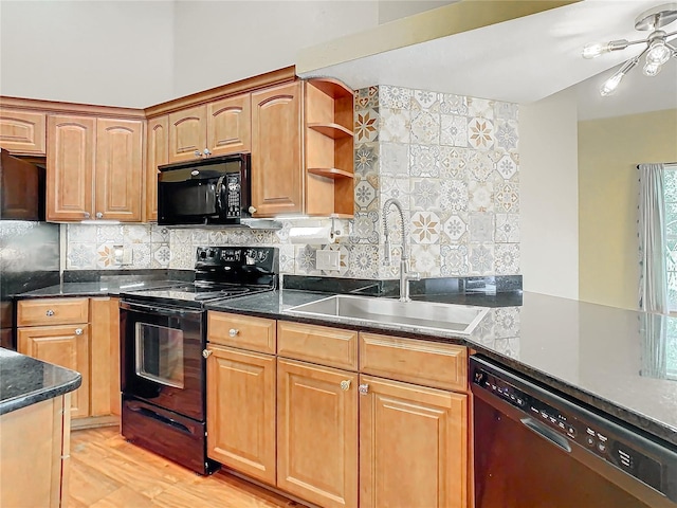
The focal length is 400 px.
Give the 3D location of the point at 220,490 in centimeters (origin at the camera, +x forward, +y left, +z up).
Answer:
(193, 57, -114)

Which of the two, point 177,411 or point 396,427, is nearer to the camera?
point 396,427

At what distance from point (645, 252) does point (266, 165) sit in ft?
11.9

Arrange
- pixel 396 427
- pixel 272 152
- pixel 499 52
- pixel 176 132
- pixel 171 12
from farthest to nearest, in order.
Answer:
1. pixel 171 12
2. pixel 176 132
3. pixel 272 152
4. pixel 499 52
5. pixel 396 427

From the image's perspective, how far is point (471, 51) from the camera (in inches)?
70.3

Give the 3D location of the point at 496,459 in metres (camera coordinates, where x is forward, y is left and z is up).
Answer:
(1.22, -0.48, -0.63)

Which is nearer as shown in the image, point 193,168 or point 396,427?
point 396,427

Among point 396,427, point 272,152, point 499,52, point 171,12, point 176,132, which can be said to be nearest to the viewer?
point 396,427

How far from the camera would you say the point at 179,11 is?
10.1 feet

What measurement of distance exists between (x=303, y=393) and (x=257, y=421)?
0.31 meters

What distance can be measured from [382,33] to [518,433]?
65.8 inches

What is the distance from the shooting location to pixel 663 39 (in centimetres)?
149

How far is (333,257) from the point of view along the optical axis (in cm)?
234

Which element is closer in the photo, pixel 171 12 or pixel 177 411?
pixel 177 411

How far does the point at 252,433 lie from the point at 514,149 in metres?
2.19

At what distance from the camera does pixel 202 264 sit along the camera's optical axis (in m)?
2.77

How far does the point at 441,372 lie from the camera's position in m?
1.43

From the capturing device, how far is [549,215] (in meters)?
2.54

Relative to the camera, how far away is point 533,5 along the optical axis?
147cm

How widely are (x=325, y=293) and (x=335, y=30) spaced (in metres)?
1.55

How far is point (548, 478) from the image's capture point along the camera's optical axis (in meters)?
0.99

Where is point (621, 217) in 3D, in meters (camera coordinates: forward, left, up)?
(3.82, -2.71, 0.35)

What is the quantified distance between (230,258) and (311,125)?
109 cm
